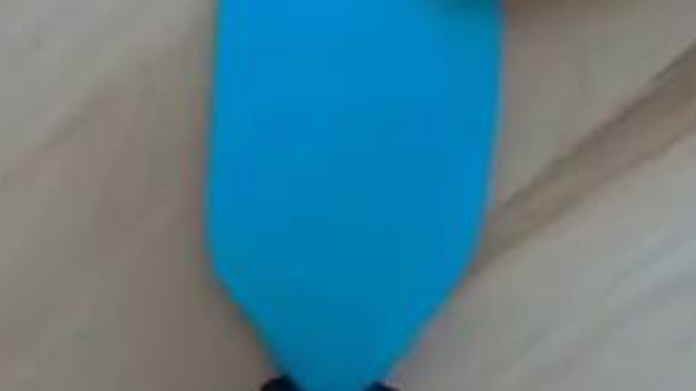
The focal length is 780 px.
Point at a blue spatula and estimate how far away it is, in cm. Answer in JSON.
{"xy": [349, 157], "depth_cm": 10.2}
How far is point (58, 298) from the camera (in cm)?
10.1
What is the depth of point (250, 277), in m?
0.102
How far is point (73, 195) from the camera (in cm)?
10.0
